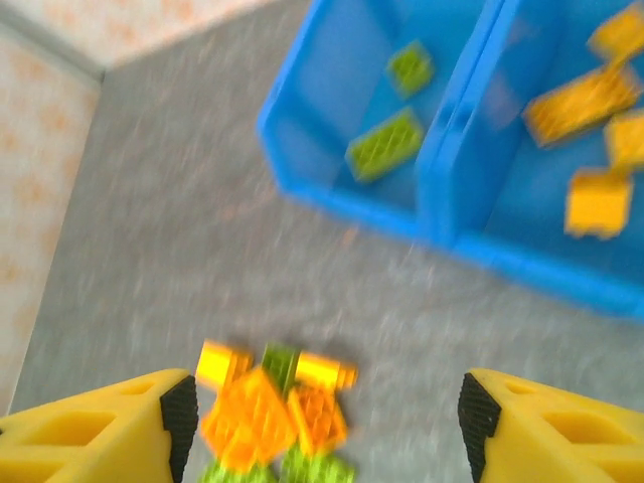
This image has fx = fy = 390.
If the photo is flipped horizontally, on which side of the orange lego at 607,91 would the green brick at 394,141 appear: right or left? Right.
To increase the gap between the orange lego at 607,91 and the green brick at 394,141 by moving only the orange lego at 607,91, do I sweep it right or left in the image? Right.
